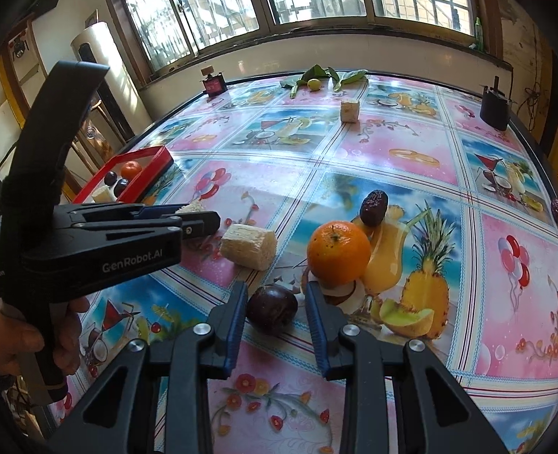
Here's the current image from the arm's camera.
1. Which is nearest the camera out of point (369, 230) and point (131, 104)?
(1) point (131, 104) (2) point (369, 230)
2
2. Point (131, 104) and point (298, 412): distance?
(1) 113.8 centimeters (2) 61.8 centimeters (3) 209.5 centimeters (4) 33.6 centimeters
3
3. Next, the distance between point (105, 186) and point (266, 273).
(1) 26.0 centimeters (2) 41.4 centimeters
1
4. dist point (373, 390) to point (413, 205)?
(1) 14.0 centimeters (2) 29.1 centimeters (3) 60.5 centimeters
1
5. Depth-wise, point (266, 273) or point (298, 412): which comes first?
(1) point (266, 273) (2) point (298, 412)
2
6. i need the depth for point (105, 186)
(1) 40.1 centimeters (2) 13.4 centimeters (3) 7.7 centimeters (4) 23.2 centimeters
4
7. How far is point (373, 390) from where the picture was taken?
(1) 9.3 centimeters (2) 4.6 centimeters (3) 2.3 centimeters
2
